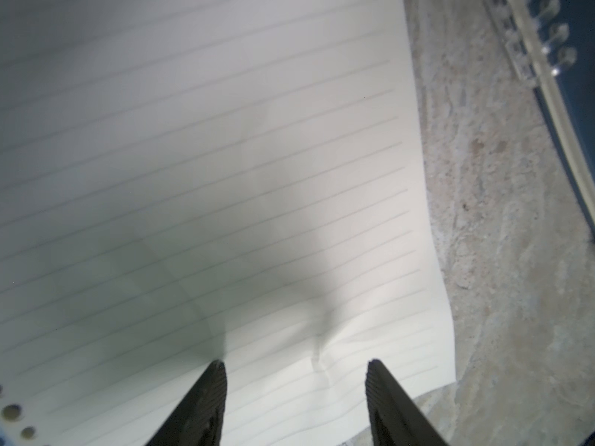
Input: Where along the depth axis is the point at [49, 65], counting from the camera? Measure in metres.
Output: 0.072 metres
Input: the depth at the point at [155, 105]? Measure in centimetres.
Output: 7.9 centimetres
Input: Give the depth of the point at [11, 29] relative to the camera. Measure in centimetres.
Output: 6.8 centimetres
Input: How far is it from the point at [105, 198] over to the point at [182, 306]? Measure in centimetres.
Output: 4.6 centimetres
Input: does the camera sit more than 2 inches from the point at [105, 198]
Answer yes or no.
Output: yes
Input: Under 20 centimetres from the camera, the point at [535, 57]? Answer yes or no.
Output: yes
